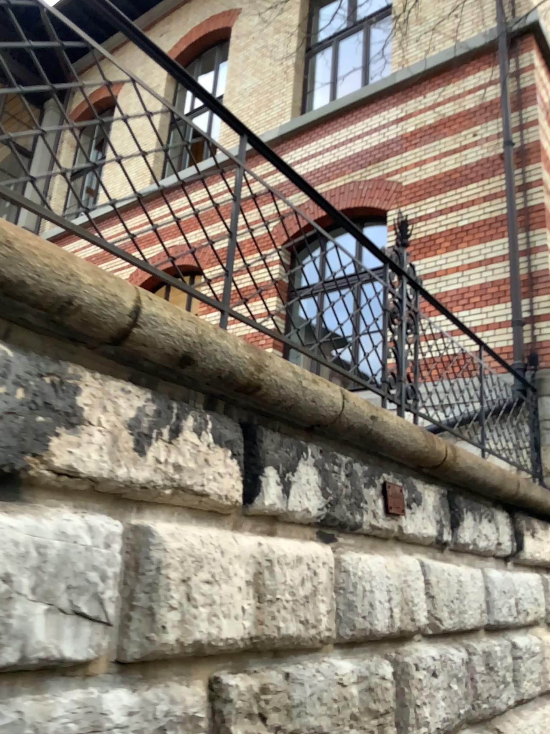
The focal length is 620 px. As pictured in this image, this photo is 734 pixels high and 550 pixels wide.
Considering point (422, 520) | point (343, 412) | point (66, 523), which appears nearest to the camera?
point (66, 523)

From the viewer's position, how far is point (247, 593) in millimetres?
2035

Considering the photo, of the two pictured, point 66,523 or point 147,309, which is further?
point 147,309

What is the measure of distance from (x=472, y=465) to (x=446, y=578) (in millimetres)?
723

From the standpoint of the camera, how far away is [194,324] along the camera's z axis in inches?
77.3

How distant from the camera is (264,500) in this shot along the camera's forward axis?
2282 millimetres

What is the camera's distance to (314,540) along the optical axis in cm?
249

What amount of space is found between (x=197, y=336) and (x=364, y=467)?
1.32 meters

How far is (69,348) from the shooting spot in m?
1.77

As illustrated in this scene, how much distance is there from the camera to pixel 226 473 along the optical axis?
211 cm

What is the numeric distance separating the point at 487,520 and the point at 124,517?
2.98m

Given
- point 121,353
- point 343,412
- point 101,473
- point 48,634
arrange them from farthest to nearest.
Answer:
point 343,412, point 121,353, point 101,473, point 48,634

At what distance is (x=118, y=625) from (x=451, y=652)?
2.23m

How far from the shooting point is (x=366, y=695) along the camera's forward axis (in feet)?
8.16

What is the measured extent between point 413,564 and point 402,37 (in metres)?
3.09

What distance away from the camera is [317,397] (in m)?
2.45

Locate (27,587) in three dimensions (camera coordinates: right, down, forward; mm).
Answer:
(-579, 517, 1449)

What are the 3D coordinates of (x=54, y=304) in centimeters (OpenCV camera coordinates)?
(-58, -16, 160)

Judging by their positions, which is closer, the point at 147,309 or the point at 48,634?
the point at 48,634

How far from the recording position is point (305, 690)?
2.19 meters

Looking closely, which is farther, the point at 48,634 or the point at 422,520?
the point at 422,520

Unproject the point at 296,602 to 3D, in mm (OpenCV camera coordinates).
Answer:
(80, 855, 2247)

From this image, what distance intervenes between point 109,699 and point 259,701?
587 mm
